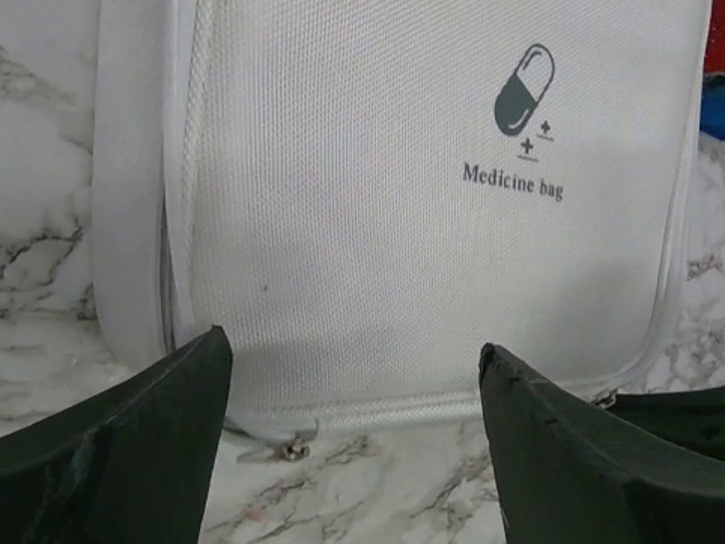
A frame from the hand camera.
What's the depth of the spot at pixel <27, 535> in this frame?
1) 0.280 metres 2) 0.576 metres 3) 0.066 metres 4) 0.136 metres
3) 0.066 metres
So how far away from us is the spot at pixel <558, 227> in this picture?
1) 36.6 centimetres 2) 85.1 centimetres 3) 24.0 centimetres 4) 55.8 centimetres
3) 24.0 centimetres
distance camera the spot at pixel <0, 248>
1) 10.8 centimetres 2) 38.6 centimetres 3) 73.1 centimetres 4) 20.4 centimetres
4) 20.4 centimetres
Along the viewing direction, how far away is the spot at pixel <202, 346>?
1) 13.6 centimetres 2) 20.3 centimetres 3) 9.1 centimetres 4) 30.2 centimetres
1) 13.6 centimetres
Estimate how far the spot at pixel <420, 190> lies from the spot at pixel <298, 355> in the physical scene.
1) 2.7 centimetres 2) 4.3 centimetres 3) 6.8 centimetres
3) 6.8 centimetres
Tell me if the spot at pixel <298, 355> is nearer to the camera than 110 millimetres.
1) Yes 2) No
2) No
